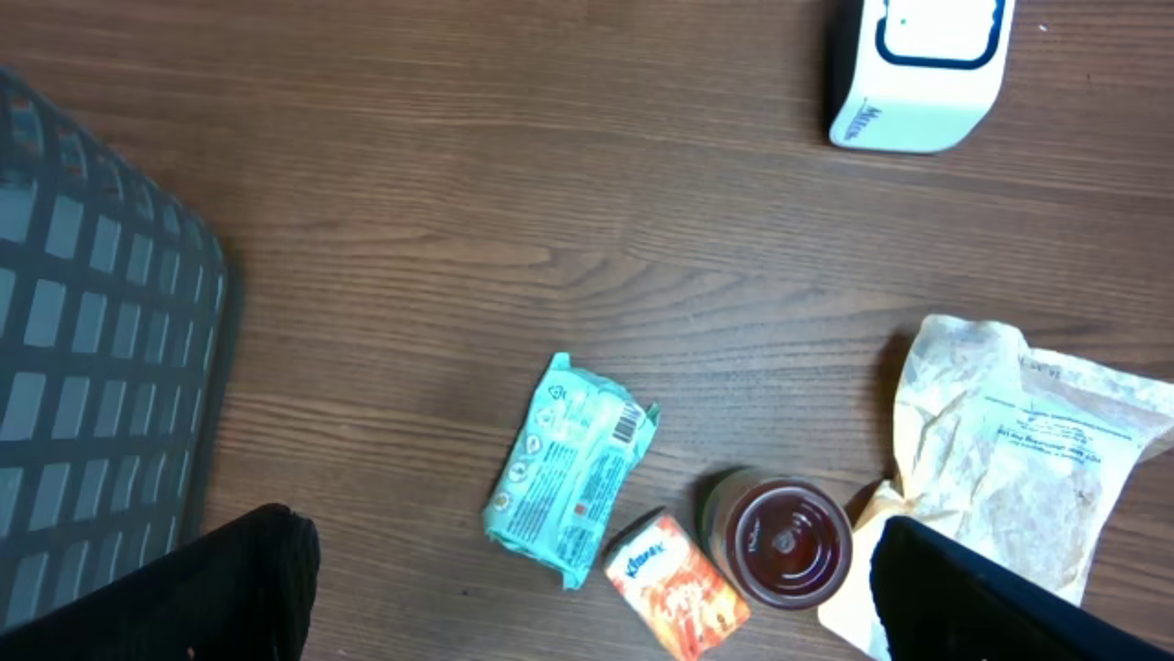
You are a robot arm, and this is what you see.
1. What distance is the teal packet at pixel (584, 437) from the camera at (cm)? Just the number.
36.5
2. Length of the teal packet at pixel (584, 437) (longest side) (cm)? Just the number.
11.3
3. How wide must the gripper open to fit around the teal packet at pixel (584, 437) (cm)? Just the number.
6.9
